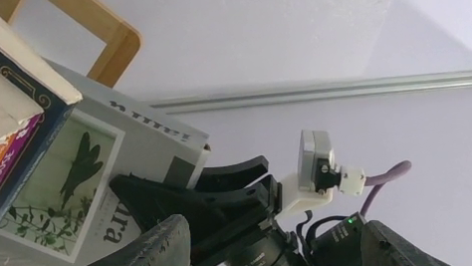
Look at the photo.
the large grey-covered book side relative to gripper (left/right) ... left
fingers to the large grey-covered book forward along the gripper's pointing direction ... 4.2 inches
